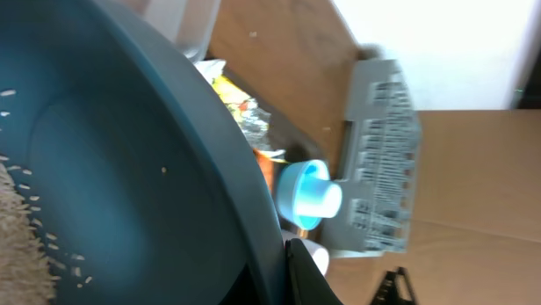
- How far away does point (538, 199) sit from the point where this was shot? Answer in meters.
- roughly 0.864 meters
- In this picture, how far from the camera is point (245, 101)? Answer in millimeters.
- roughly 381 millimeters
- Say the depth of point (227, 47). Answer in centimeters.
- roughly 37.0 centimeters
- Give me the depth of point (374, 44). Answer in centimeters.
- roughly 72.9 centimeters
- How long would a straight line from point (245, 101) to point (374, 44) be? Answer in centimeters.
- roughly 50.7 centimeters
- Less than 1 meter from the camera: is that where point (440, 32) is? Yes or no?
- yes
